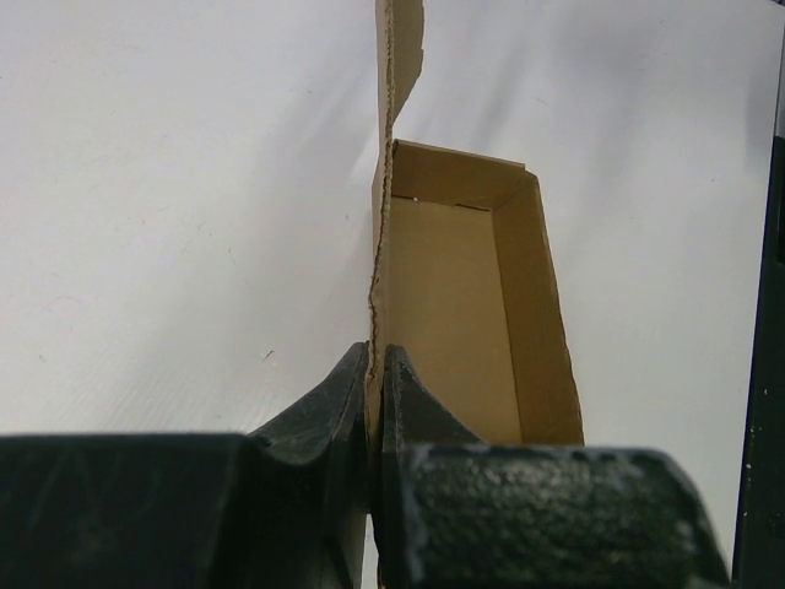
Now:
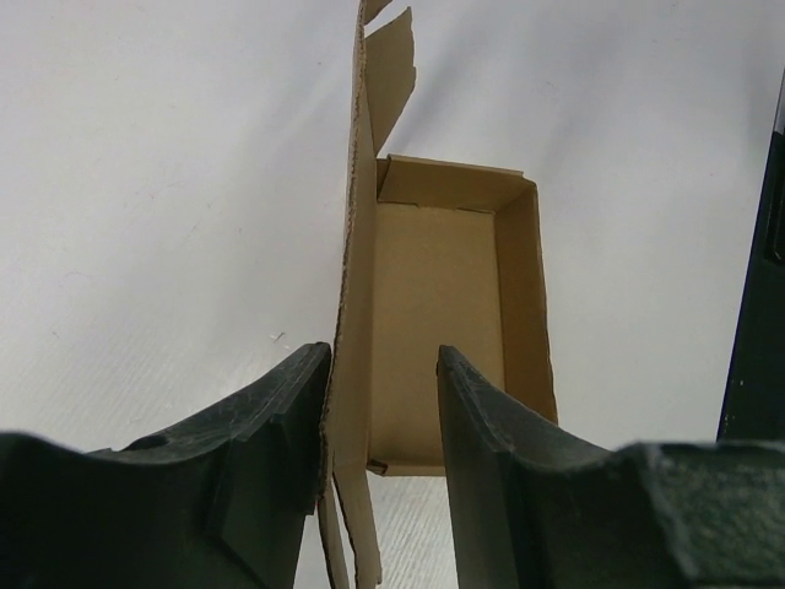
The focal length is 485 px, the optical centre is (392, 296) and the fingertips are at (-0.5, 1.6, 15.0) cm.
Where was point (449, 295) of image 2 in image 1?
[454, 300]
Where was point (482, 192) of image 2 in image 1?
[482, 185]
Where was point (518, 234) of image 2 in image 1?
[521, 232]
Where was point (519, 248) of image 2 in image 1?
[523, 247]
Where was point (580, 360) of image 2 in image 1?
[597, 371]
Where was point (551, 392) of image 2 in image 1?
[575, 408]
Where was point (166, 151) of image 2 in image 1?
[157, 177]
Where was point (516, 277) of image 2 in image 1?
[523, 280]
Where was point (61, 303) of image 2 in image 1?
[49, 327]
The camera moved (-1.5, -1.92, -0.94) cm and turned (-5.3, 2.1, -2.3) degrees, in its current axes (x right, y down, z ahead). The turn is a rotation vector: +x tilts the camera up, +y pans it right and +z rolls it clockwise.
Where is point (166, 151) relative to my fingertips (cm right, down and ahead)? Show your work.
Match in image 1: (157, 177)
Lens distortion: small
Corrected for the turn = (157, 177) rotated by (5.3, -2.1, 2.3) degrees = (134, 115)
Disparity in y = 115 - 151 = -36 px
Pixels from centre = 115 - 296 = -181 px
Depth = (focal length * move down - pixels from centre * move ahead) / disparity = (485 * (-1.92) - (-181) * (-0.94)) / (-36) = (-931.2 - 170.14) / (-36) = -1101.34 / (-36) = 30.6 cm
Right of the camera ~ -14.4 cm
Down from the camera ~ -9.2 cm
Offset = (right, down, depth) - fingertips = (-14.4, -9.2, 30.6) - (-0.5, 1.6, 15.0) = (-13.9, -10.8, 15.6) cm
Between the fingers? no
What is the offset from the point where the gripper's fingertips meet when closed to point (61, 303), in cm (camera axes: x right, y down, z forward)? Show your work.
Match in image 1: (49, 327)
Lens distortion: small
Corrected for the turn = (49, 327) rotated by (5.3, -2.1, 2.3) degrees = (22, 268)
Disparity in x = 22 - 61 = -39 px
Pixels from centre = 22 - 392 = -370 px
Depth = (focal length * move right - pixels from centre * move ahead) / disparity = (485 * (-1.5) - (-370) * (-0.94)) / (-39) = (-727.5 - 347.8) / (-39) = -1075.3 / (-39) = 27.6 cm
Right of the camera ~ -19.0 cm
Down from the camera ~ 0.4 cm
Offset = (right, down, depth) - fingertips = (-19.0, 0.4, 27.6) - (-0.5, 1.6, 15.0) = (-18.5, -1.2, 12.6) cm
Between the fingers? no
